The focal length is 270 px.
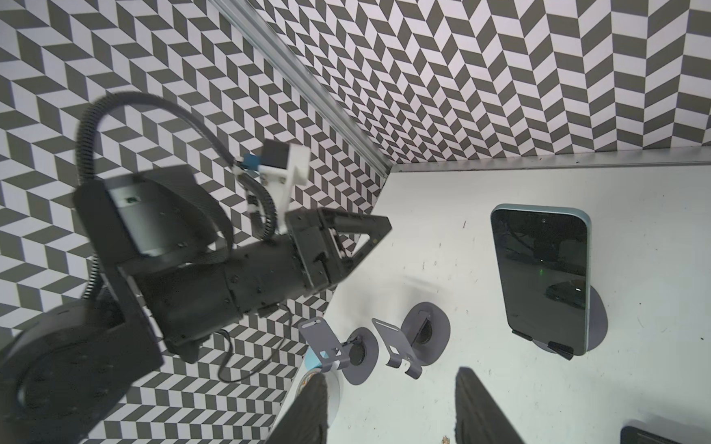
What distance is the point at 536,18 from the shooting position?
26.8cm

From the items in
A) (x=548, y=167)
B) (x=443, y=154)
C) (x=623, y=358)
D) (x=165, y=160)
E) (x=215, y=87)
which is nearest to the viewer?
(x=623, y=358)

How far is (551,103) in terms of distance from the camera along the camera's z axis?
33.0 cm

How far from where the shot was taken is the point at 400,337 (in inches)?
12.97

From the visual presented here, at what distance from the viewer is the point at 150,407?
18.55 inches

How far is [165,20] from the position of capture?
439 mm

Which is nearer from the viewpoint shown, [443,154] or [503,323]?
[503,323]

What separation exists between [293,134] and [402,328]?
41.1 centimetres

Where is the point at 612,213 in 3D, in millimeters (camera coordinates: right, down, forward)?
(305, -11, 292)

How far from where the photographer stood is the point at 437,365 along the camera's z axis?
35.7cm

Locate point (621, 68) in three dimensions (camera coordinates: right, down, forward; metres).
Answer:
(0.274, -0.150, 0.259)

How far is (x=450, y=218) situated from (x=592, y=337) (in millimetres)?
246

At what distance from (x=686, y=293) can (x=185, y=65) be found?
682 millimetres

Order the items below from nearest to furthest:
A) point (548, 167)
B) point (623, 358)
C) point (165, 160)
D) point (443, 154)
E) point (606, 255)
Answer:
point (623, 358), point (606, 255), point (548, 167), point (165, 160), point (443, 154)

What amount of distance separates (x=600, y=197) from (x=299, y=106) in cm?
52.7

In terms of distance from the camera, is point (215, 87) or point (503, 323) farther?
point (215, 87)

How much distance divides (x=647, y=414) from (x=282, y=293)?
335 mm

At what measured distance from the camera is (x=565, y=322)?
8.68 inches

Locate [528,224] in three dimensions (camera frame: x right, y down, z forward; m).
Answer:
(0.135, 0.002, 0.198)

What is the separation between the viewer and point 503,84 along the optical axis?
0.344 metres

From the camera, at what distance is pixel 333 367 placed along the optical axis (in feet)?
1.440

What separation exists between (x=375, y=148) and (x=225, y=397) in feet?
1.905

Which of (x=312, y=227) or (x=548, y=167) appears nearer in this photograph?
(x=312, y=227)
